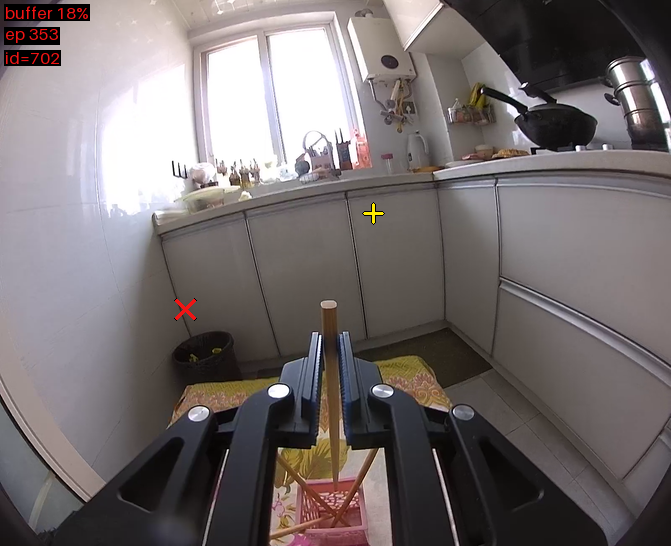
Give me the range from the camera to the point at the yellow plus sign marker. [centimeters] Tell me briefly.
Roughly 100.9 centimetres.
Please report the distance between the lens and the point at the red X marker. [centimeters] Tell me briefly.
I'd say 101.4 centimetres.
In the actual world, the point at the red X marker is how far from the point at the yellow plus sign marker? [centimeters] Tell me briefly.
About 90.9 centimetres, straight-line.
